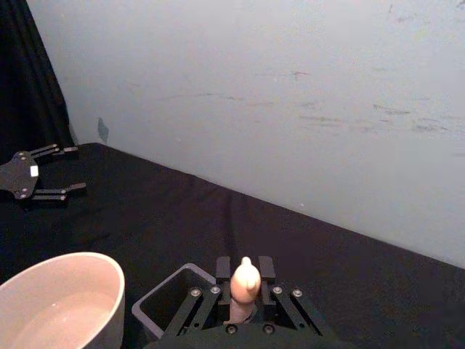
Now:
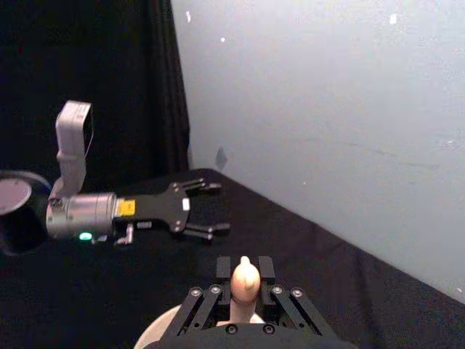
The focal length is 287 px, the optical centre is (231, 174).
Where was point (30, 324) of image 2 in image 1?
out of view
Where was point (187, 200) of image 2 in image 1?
[35, 167]
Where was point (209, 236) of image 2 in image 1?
[62, 197]
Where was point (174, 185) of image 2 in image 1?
[21, 153]
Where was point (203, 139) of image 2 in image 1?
[80, 111]
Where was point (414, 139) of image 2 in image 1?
[253, 81]
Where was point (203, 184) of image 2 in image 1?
[57, 149]
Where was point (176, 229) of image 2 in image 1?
[23, 196]
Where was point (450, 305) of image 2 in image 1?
[295, 218]
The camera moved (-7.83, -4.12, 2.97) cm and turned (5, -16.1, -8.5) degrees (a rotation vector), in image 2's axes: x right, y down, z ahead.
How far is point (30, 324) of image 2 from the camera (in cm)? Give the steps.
In image 1: out of view, so can't triangulate
Estimated depth: about 37.2 cm
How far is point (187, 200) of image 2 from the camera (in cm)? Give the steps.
In image 1: (35, 167)
Lens distortion: small
Corrected for the turn = (35, 167) rotated by (-5, 16.1, 8.5) degrees = (137, 172)
Disparity in x = 137 - 187 = -50 px
Pixels from centre = 137 - 231 = -94 px
Depth = (focal length * move right - pixels from centre * move ahead) / disparity = (287 * (-7.83) - (-94) * 2.97) / (-50) = (-2247.21 - (-279.18)) / (-50) = -1968.03 / (-50) = 39.4 cm
